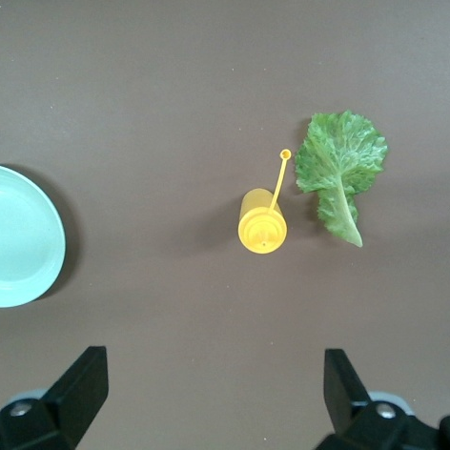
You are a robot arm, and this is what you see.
Operator: To swap the green lettuce leaf and the yellow squeeze bottle @ (263, 230), which way should someone at the camera slide the green lettuce leaf, right or left?
Robot: left
Operator: A mislabeled point sits on the yellow squeeze bottle @ (263, 230) although it was supposed to mark the green lettuce leaf. Is the mistake an offset to the right or left?
Robot: left
Operator: With y measured downward from the top of the image, whose center has the higher y number, the green lettuce leaf or the yellow squeeze bottle @ (263, 230)?
Robot: the yellow squeeze bottle
